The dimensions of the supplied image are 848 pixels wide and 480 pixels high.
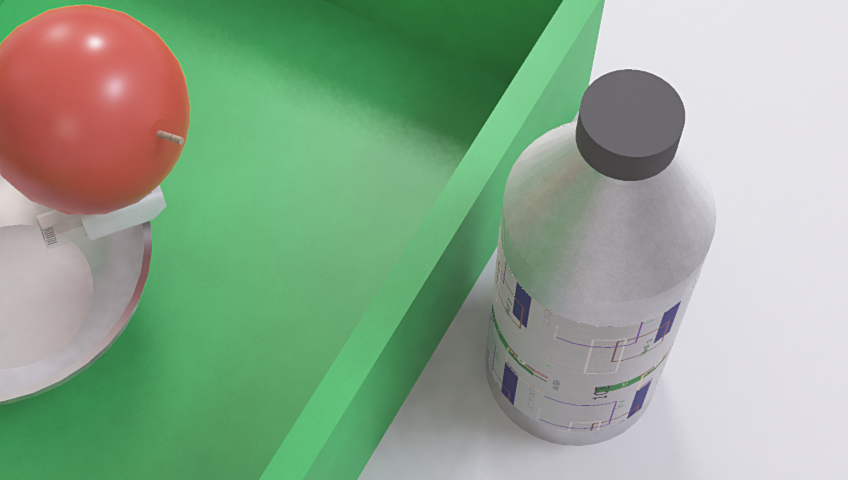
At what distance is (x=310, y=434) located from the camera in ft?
1.538

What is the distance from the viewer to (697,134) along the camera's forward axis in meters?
0.616

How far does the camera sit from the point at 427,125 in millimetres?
613

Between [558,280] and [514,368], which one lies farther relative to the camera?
[514,368]

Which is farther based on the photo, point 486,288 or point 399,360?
point 486,288

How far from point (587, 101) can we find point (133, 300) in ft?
0.666

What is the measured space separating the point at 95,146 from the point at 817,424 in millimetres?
288

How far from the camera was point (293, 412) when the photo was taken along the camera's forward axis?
1.803 ft

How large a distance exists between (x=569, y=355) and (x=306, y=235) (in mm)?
150

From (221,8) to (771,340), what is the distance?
0.277 m

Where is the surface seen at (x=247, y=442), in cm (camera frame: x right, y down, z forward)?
(-6.6, 7.6, 54.4)

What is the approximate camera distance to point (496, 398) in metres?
0.554

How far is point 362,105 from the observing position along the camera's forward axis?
2.028 feet

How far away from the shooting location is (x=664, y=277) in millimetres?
440

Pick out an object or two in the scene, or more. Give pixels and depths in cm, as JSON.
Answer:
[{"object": "bottle", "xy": [596, 262], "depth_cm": 43.5}]

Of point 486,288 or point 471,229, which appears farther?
point 486,288

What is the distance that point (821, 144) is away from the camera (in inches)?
24.19

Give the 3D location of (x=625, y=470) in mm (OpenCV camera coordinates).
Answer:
(76, 86, 543)
